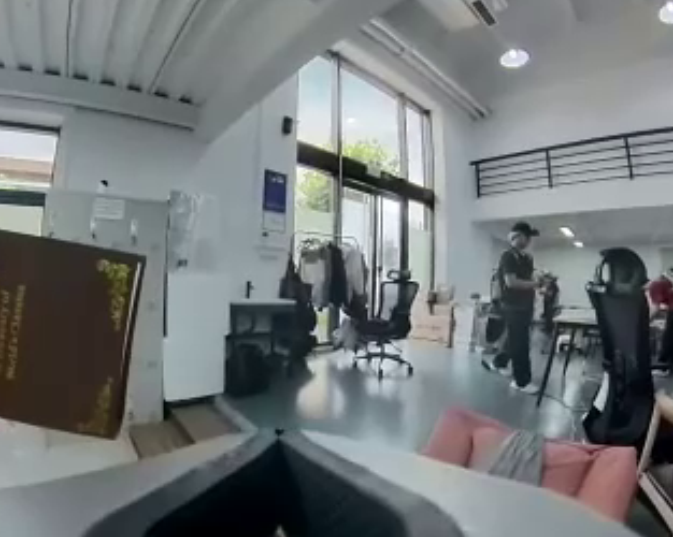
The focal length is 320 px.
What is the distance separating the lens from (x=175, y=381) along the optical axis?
227.3 cm

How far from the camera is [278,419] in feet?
7.06

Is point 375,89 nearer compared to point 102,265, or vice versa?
point 102,265

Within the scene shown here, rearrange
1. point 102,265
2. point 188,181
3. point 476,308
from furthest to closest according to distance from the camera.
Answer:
point 476,308
point 188,181
point 102,265

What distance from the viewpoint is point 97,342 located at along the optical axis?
0.19 meters

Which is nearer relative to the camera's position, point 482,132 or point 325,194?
point 325,194

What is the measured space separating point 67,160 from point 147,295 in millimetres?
1390

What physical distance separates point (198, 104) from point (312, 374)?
2983 mm

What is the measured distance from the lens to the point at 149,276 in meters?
2.19

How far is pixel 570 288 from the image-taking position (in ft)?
23.61

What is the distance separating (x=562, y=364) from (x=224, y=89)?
194.86 inches

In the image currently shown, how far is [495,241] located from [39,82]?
884.1 cm

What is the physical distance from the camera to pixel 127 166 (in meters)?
2.44

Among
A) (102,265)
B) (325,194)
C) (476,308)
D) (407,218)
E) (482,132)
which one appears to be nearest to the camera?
(102,265)

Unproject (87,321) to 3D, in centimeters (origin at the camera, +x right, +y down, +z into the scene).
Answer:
(-17.3, 3.8, 18.4)

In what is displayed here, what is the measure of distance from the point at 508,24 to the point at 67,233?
7206mm

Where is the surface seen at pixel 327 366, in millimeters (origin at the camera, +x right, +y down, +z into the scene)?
(-82, 1128, 3658)

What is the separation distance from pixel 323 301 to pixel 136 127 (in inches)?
103.46

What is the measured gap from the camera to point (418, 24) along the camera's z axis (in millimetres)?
4719

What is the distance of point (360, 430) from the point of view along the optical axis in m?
2.10

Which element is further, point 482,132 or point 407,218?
point 482,132

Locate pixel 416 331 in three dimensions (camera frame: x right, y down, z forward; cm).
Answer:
(135.9, 106.5, 546.8)

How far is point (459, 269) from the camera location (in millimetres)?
6494
